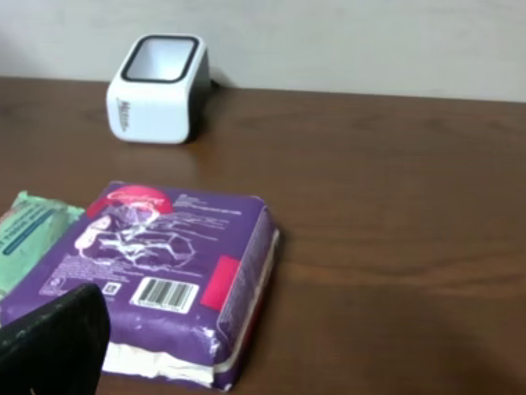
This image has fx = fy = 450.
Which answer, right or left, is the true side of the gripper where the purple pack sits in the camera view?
left
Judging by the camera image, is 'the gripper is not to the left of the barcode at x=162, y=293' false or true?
true
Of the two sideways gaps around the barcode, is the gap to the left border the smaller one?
yes
